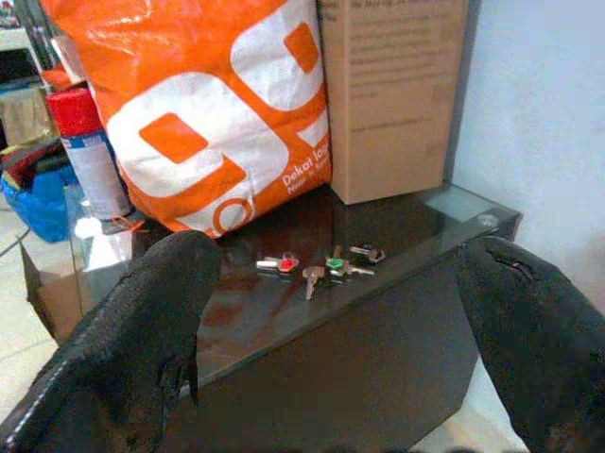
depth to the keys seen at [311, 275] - 46.0 cm
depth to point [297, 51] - 48.4 cm
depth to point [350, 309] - 42.9 cm
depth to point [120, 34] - 40.5 cm
